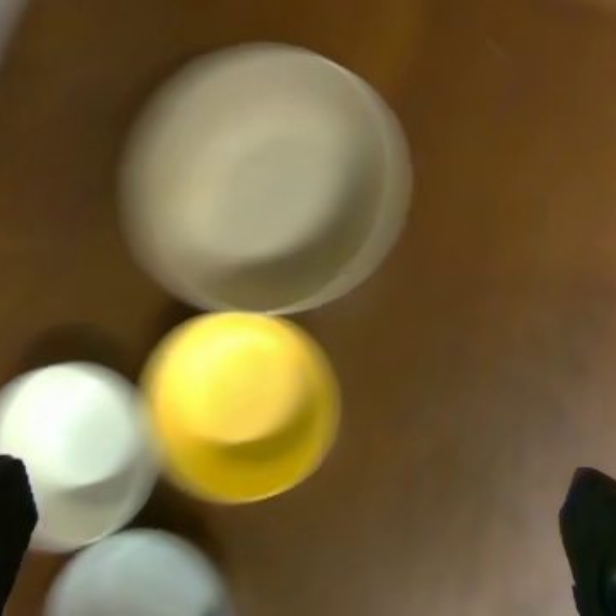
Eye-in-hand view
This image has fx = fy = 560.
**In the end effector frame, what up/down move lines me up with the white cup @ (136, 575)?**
down by 268 millimeters

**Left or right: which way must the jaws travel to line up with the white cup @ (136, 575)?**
left

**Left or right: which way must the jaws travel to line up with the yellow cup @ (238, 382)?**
left

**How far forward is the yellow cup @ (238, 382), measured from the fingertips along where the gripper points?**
262 millimeters

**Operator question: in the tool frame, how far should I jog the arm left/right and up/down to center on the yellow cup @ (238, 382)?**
left by 37 millimeters; down by 140 millimeters

